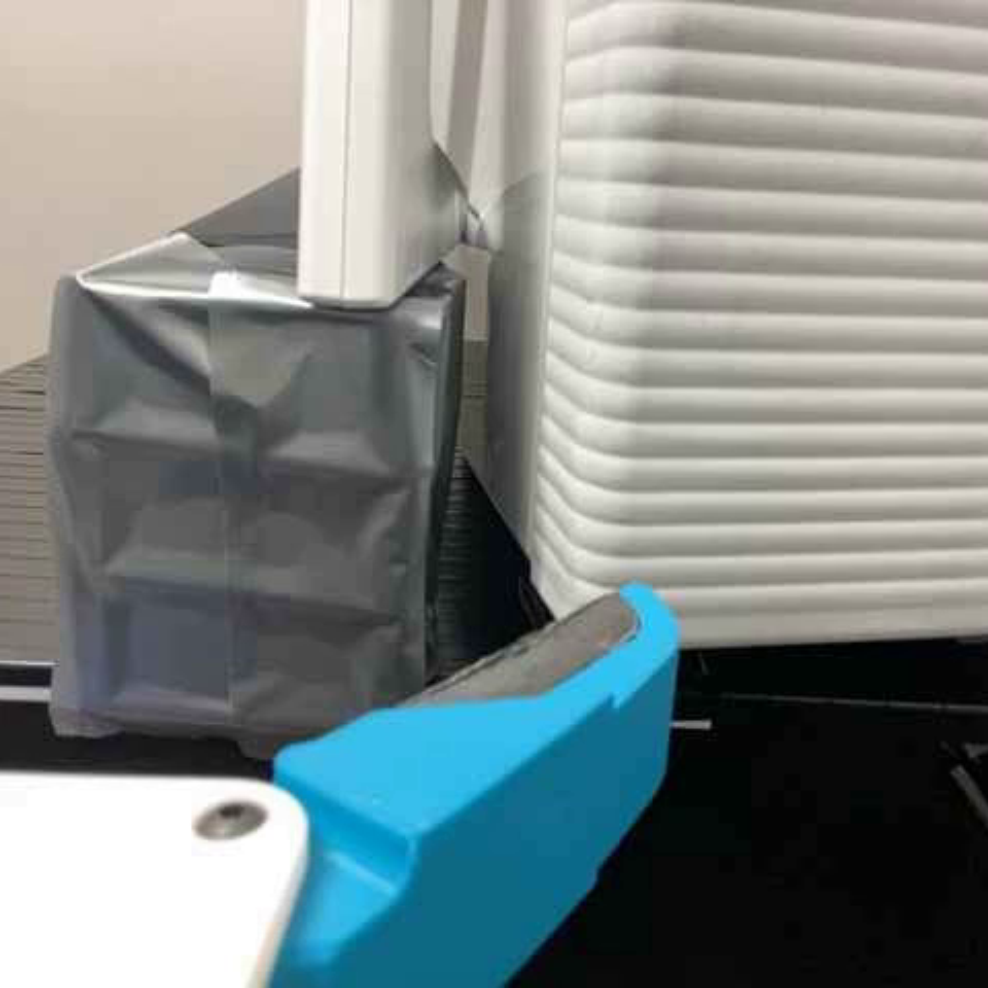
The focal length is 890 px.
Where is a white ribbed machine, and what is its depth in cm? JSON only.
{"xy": [853, 328], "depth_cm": 18.1}
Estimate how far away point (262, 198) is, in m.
0.246
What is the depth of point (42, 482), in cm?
38.9
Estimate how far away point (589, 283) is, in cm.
18.0
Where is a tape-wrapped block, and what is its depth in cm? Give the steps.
Location: (243, 515)
Edge pixels: (232, 734), (263, 239)
Apparent size = sqrt((263 - 232)^2 + (734 - 239)^2) = 496 px
True size: about 12.5 cm
Depth = focal length * true size / apparent size = 890 * 12.5 / 496 = 22.4 cm
